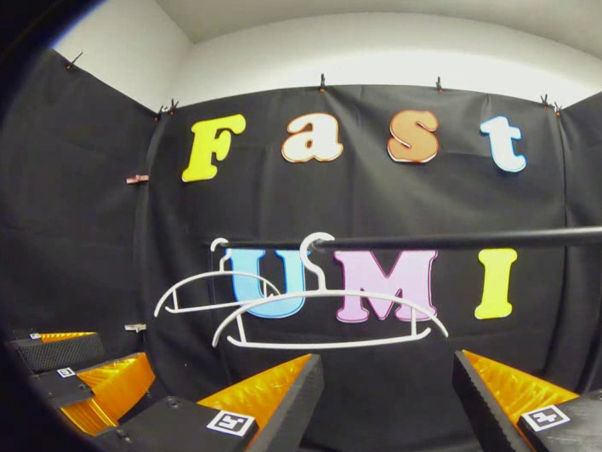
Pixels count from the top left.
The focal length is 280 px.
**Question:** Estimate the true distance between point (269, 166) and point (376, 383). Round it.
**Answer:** 0.99m

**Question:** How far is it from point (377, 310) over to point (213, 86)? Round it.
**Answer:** 1.45m

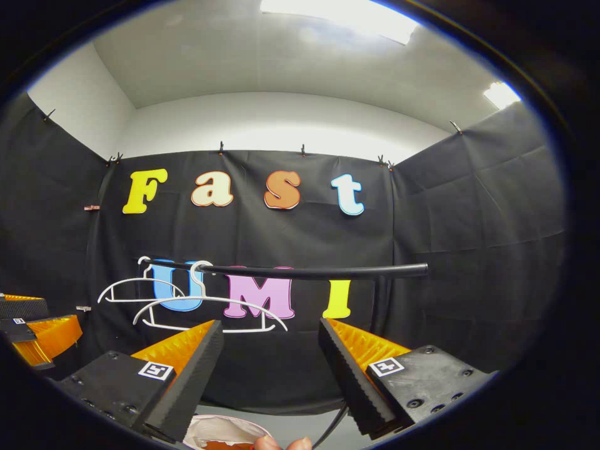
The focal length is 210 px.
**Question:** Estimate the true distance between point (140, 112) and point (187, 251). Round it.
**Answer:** 1.75m

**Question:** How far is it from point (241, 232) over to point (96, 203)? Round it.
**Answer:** 1.00m

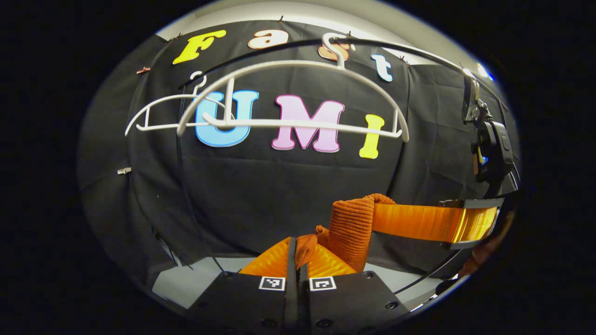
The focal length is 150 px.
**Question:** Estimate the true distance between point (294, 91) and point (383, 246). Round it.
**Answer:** 1.26m

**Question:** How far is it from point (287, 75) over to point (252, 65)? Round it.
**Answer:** 0.20m

